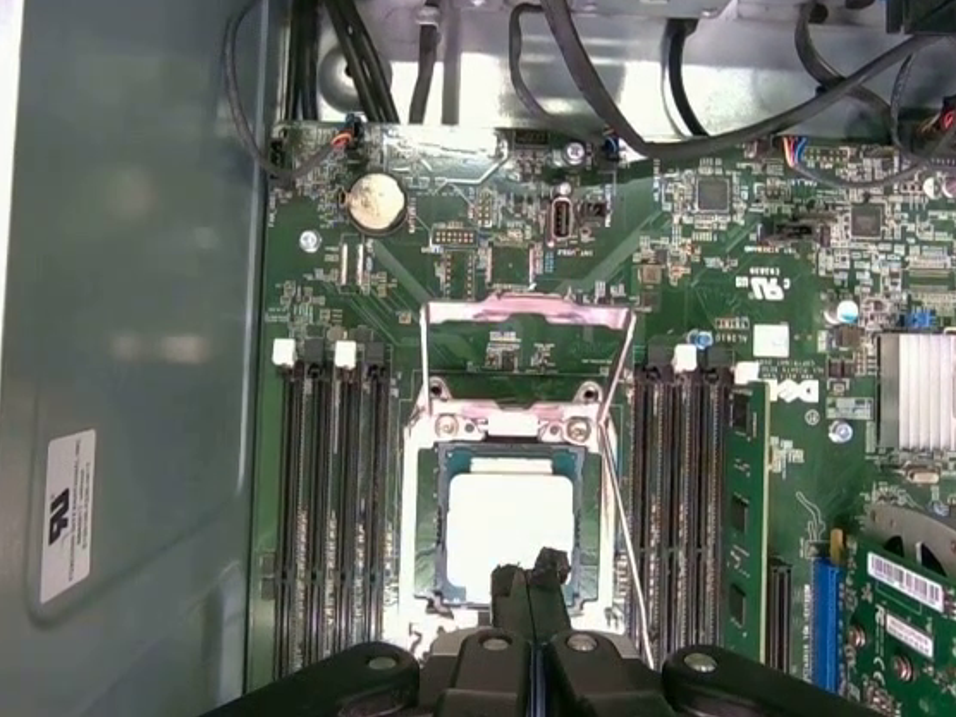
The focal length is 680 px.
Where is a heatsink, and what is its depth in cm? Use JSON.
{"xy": [948, 389], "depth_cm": 24.3}
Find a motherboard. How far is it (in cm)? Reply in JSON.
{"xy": [506, 265], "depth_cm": 24.9}
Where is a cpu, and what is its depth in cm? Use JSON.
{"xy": [506, 525], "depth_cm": 23.6}
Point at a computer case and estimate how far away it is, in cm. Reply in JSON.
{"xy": [147, 241], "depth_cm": 16.2}
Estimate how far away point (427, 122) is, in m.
0.266
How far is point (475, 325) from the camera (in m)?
0.248
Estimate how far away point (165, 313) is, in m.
0.173
